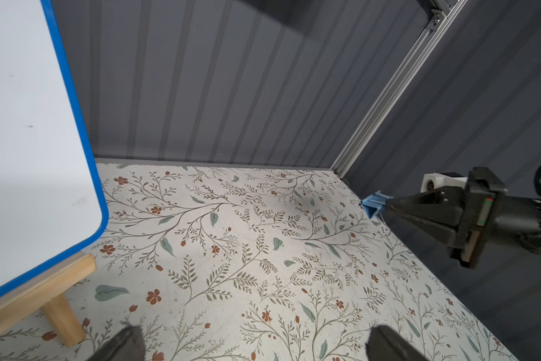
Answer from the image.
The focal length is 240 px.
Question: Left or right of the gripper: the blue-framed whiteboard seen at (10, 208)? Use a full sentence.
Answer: Measured against the claw, the blue-framed whiteboard seen at (10, 208) lies left.

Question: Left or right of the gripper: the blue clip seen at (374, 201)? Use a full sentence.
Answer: Measured against the claw, the blue clip seen at (374, 201) lies right.

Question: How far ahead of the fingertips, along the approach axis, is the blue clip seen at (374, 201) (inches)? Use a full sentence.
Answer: Moving straight along its axis, the tool tip reaches the level of the blue clip seen at (374, 201) after 9.6 inches.

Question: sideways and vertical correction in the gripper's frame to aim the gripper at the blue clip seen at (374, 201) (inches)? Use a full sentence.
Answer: Aligning the claw with the blue clip seen at (374, 201) in the end effector's frame takes 6.9 inches to the right and 2.6 inches down.

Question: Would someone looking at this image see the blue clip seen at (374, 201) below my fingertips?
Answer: No.

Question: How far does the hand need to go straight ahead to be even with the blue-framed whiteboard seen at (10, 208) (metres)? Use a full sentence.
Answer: Looking down the gripper's axis, the fingertips are behind the blue-framed whiteboard seen at (10, 208) by 0.070 metres.

